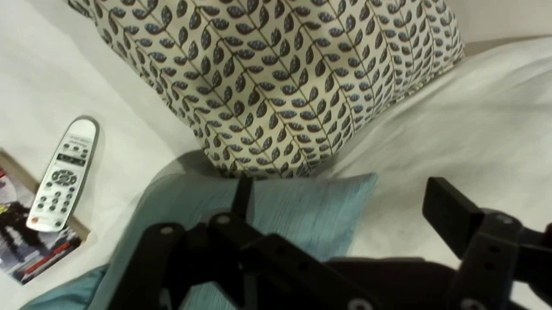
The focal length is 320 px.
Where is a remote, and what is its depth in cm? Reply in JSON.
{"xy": [64, 174], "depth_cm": 45.4}
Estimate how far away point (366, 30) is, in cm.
40.6
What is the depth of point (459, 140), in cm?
43.8
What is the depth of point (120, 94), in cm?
47.6
